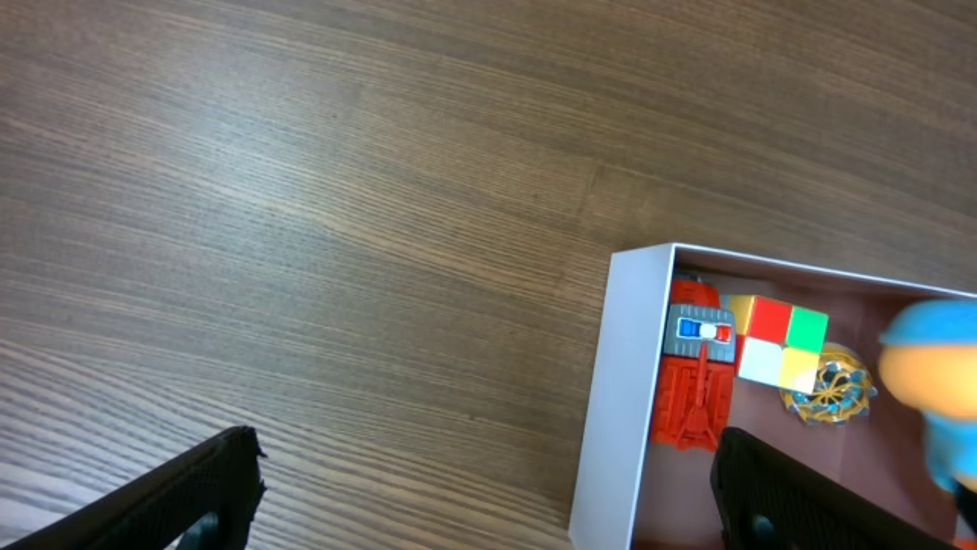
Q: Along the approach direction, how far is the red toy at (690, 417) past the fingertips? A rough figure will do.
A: 13 centimeters
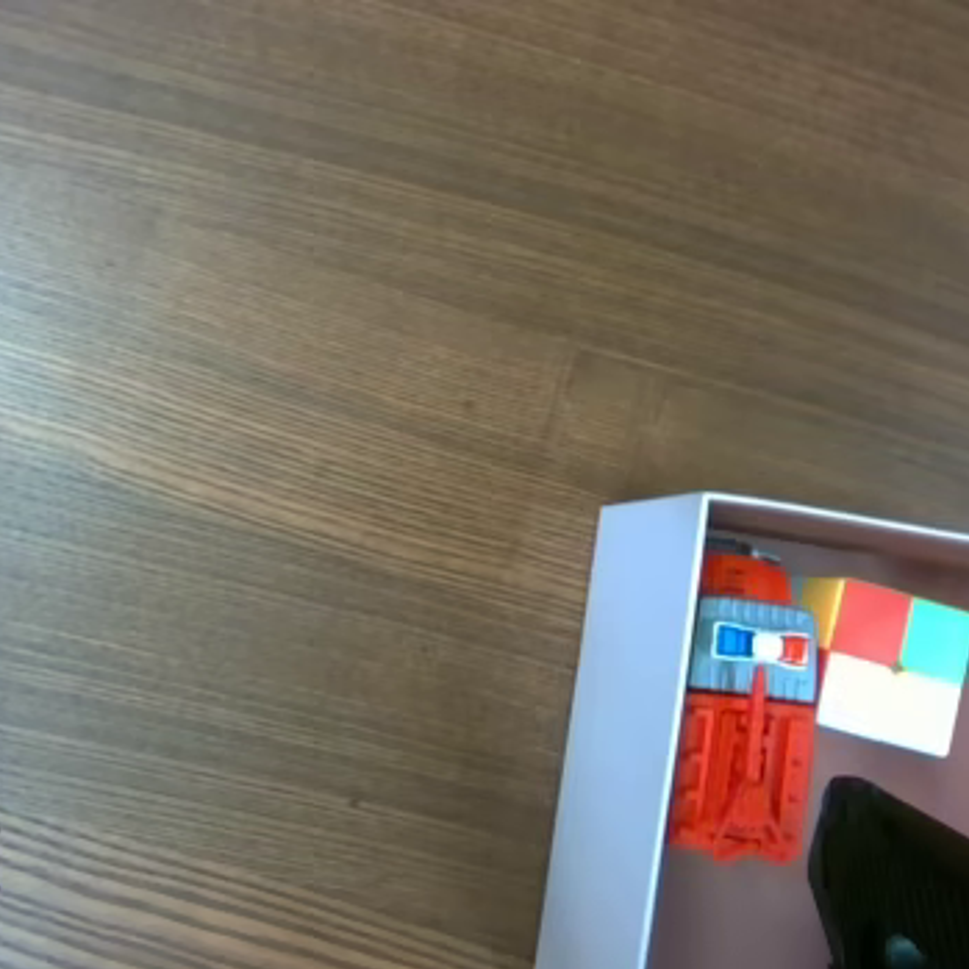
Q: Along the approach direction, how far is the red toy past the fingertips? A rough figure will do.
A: 15 centimeters
